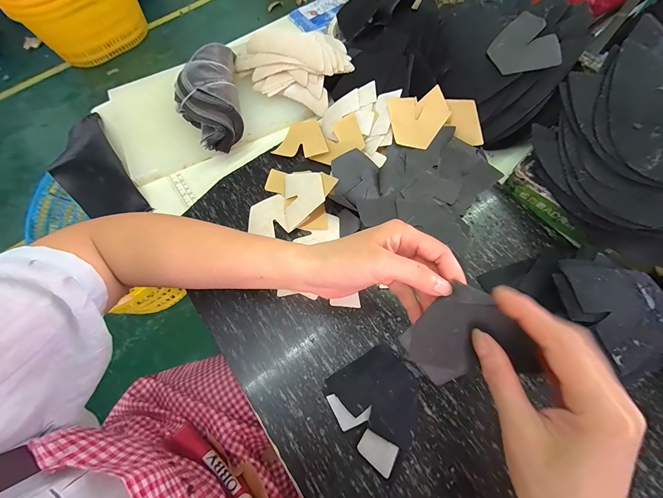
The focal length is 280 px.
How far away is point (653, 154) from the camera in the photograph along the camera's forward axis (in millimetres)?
271

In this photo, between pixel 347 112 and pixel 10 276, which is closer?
pixel 10 276

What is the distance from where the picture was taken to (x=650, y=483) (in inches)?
9.82

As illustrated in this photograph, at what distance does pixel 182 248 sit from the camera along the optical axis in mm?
250

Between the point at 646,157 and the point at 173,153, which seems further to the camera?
the point at 173,153

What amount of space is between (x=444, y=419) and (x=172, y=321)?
109.4 centimetres

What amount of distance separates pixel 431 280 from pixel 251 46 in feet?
1.498

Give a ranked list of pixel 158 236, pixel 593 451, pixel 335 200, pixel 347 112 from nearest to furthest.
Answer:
pixel 593 451 → pixel 158 236 → pixel 335 200 → pixel 347 112

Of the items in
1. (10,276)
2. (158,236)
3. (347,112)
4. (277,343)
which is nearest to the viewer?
(10,276)

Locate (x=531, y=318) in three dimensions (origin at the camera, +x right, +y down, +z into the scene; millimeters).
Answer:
(122, 43, 173)

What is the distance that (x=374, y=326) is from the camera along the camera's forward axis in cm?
31.2

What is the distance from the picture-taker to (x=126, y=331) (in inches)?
41.75

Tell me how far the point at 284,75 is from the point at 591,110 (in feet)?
1.280

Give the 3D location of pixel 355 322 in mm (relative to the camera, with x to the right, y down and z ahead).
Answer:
(27, 82, 314)

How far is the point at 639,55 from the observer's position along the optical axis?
0.287m

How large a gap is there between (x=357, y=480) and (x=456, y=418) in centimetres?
11.0

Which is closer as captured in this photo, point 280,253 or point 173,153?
point 280,253

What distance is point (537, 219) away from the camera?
35.0 cm

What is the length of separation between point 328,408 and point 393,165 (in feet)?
0.964

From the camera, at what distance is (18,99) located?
5.268 feet

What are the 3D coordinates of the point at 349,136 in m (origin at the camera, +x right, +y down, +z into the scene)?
(0.024, -0.152, 0.382)

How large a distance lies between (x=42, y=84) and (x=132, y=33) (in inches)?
22.15

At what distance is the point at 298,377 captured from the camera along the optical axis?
0.971ft
